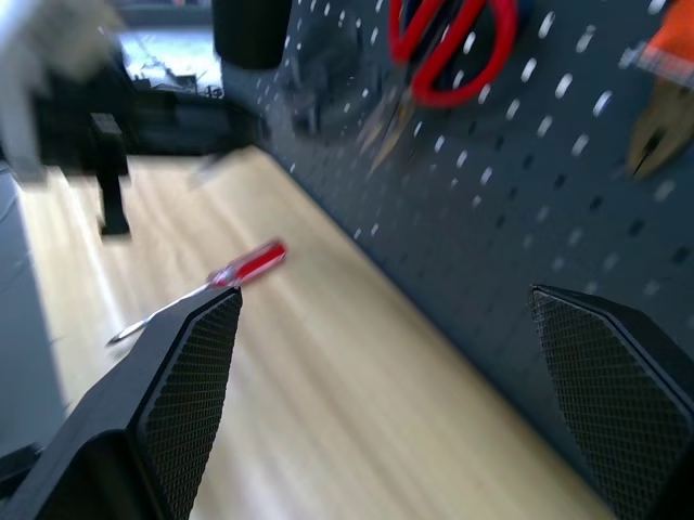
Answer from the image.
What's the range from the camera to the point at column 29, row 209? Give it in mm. 458 mm.
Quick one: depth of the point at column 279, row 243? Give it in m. 0.449 m.
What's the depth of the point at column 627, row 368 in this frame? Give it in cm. 7.0 cm.
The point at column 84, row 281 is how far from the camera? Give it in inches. 15.5 in.
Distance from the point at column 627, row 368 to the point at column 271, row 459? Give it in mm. 276 mm.
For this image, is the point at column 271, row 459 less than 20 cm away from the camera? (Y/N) N.
